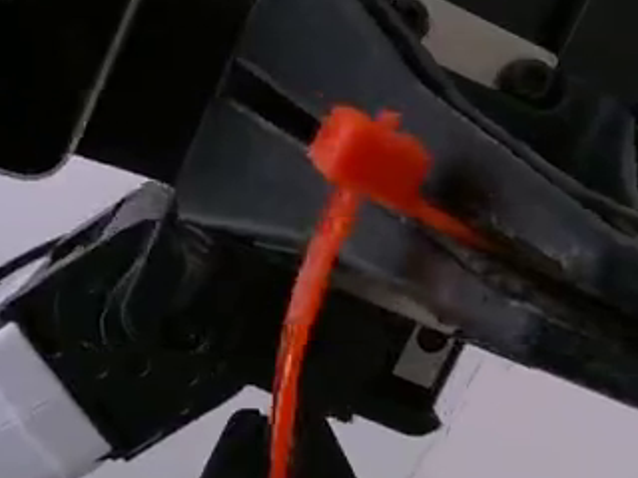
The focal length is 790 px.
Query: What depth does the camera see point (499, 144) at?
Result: Somewhere near 0.069 m.
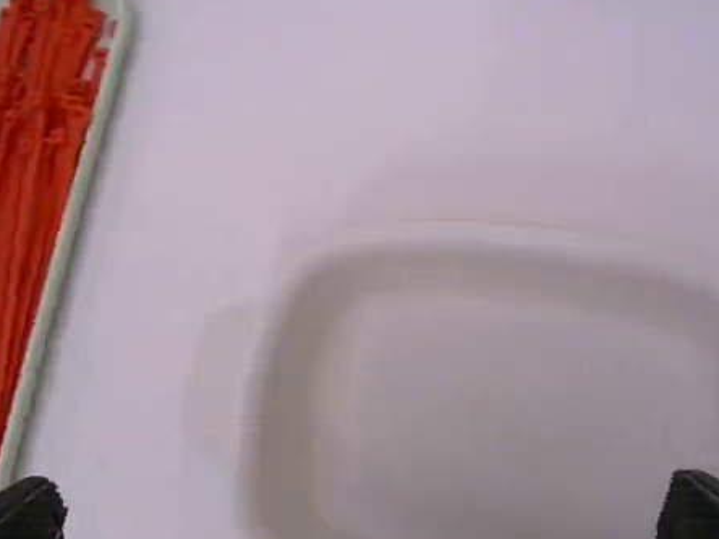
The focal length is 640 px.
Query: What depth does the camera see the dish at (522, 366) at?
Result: Somewhere near 0.257 m.
